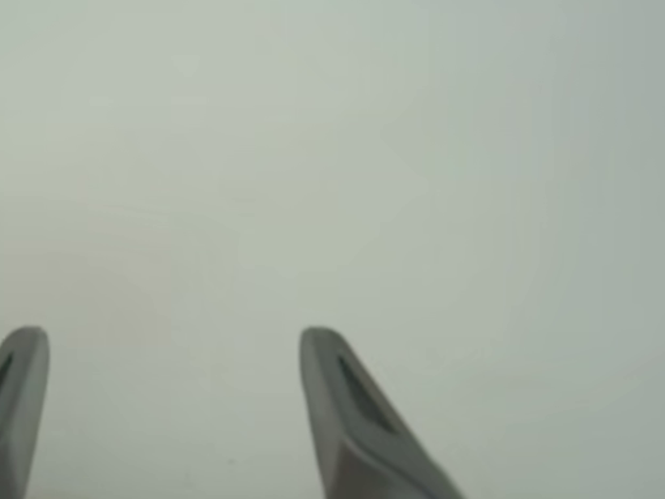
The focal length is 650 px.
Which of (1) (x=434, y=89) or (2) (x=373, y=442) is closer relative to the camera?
(2) (x=373, y=442)

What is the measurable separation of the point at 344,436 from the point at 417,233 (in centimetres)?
45.5

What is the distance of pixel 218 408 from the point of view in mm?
549

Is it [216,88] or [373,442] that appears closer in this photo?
[373,442]

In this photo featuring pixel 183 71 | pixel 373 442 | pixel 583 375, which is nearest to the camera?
pixel 373 442

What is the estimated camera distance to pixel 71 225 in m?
0.516

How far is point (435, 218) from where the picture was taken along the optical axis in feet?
1.747

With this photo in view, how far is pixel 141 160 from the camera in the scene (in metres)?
0.512

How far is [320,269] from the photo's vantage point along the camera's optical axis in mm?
534

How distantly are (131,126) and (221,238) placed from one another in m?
0.117

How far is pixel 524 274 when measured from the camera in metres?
0.543

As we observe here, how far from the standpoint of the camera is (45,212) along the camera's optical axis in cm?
51.3

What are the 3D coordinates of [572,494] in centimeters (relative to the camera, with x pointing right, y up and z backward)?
(19.6, -20.5, -57.4)

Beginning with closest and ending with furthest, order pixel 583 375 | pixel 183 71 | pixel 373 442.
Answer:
pixel 373 442
pixel 183 71
pixel 583 375

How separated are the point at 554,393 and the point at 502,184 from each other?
17.4cm

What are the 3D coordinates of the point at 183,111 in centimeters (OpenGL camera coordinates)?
(-11.8, 11.1, -50.8)

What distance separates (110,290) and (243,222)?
0.130 m

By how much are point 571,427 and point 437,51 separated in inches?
12.45

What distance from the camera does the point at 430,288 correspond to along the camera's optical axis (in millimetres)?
541

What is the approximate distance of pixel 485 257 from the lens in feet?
1.768

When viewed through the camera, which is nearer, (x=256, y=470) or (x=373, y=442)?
(x=373, y=442)

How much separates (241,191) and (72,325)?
0.190 metres

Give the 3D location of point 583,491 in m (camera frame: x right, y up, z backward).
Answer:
(0.204, -0.202, -0.574)
